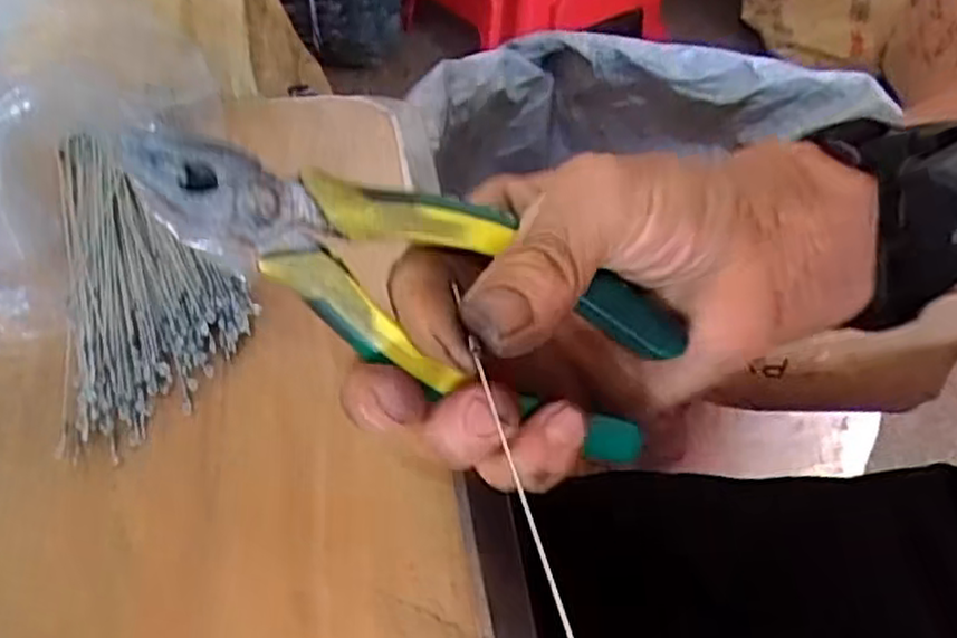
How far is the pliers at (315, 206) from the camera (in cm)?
22.8
